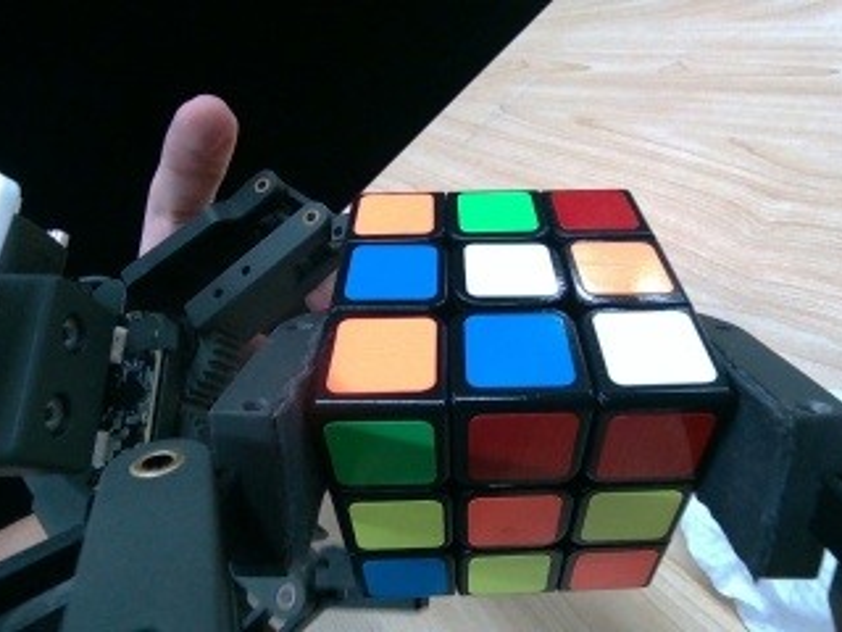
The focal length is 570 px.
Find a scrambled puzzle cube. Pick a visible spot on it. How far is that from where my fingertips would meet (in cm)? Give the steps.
Where the fingertips would meet: at (501, 349), depth ≈ 11.2 cm
Scrambled puzzle cube: at (522, 406), depth ≈ 7.5 cm
Ahead = object depth - fingertip depth = 7.5 - 11.2 = -3.7 cm
Right of the fingertips ≈ 0.0 cm
Down from the fingertips ≈ 0.5 cm
Total distance = sqrt(ahead^2 + right^2 + down^2) = sqrt((-3.7)^2 + 0.0^2 + 0.5^2) = 3.7 cm
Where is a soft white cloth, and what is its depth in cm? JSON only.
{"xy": [780, 604], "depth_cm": 17.8}
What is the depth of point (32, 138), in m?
0.82
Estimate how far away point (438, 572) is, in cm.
9.7
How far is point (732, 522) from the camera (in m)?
0.08
